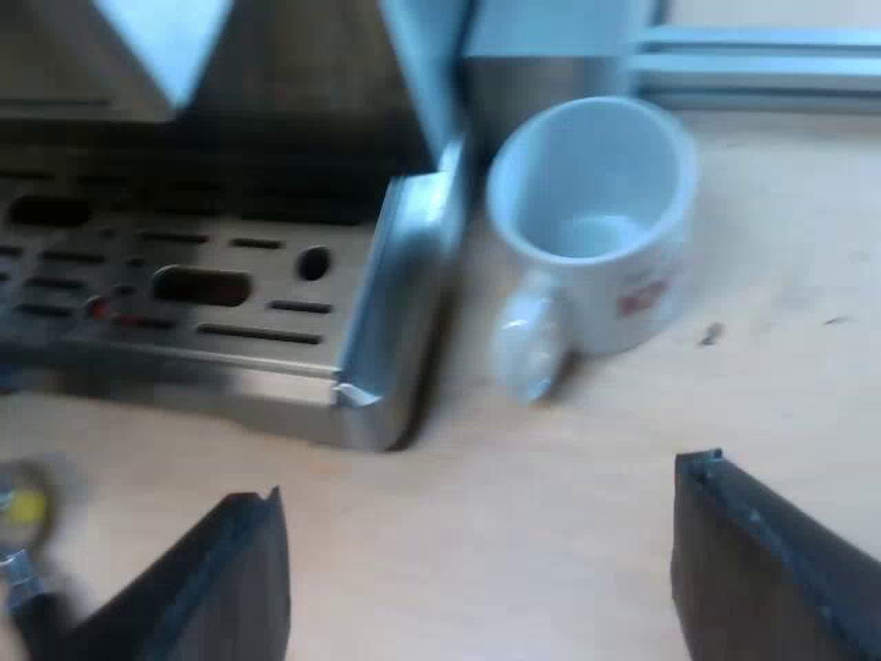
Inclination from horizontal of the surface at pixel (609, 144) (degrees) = 80
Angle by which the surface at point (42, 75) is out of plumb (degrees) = 3
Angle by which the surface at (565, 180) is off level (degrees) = 86
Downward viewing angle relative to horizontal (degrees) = 61
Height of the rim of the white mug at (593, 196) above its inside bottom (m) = 0.081
